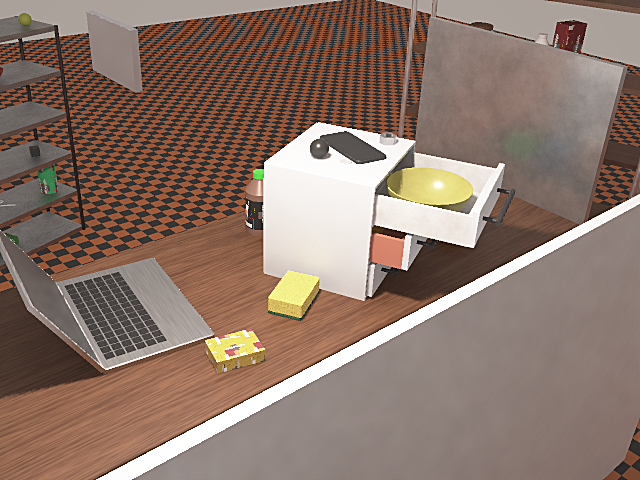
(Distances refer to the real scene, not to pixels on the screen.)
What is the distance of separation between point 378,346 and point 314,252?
59.6cm

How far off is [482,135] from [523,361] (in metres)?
0.904

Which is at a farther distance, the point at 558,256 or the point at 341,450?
the point at 558,256

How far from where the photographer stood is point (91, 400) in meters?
1.151

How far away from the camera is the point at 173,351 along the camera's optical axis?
126.4 cm

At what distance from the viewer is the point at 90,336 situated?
1.277 meters

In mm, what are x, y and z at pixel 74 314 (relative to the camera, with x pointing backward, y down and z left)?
(-1332, 141, 464)

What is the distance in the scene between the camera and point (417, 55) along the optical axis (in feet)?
17.935

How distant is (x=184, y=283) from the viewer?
146.2 cm

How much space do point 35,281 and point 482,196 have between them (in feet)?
2.697

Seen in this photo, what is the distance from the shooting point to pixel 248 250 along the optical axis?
1.590m

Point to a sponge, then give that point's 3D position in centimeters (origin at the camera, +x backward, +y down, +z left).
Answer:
(293, 295), at (-137.2, 10.8, 5.2)

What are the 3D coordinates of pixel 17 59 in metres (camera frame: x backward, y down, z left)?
(-4.901, -1.255, 2.102)

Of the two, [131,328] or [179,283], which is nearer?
[131,328]

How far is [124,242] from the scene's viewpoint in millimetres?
2789

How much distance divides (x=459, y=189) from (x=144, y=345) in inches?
27.00

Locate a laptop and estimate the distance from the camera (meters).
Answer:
[109,310], 1.347 meters

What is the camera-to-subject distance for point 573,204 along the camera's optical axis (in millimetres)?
1770

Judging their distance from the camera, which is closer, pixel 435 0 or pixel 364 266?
pixel 364 266
